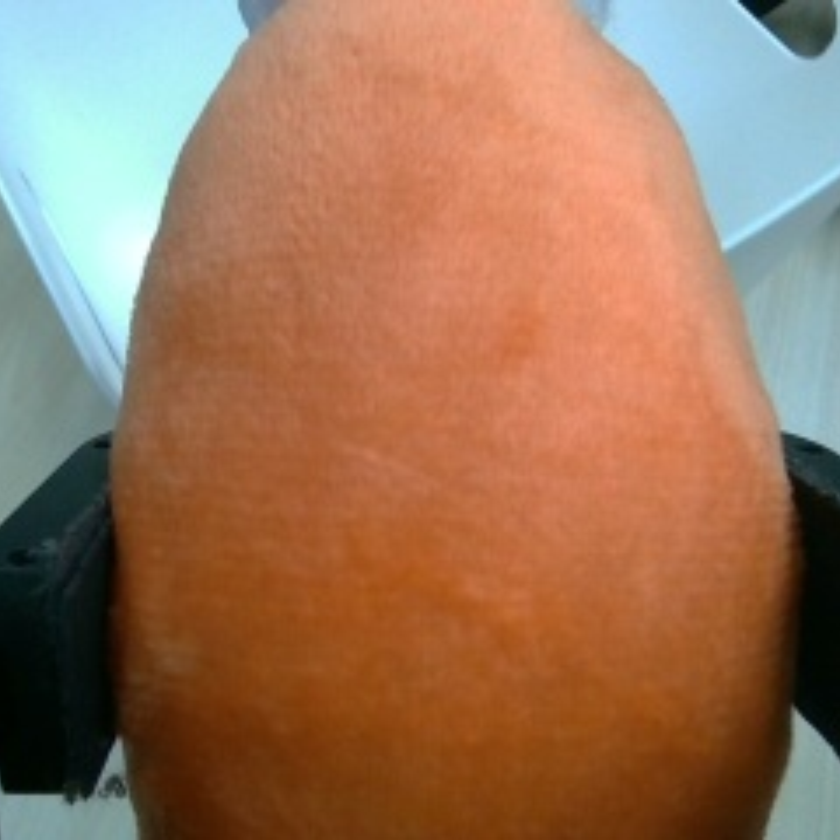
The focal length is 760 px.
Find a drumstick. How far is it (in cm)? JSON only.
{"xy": [449, 456], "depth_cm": 6.3}
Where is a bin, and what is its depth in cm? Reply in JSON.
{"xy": [57, 120], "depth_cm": 25.2}
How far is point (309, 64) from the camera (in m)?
0.071
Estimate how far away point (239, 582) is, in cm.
6.5
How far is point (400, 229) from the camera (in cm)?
6.6
